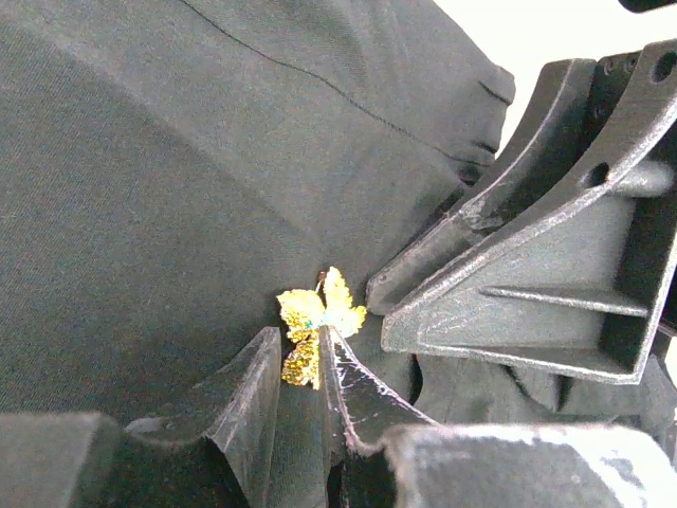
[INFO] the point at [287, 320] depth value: 5.7 in
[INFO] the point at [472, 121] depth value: 9.0 in
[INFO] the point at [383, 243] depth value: 7.2 in
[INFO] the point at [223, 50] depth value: 5.5 in
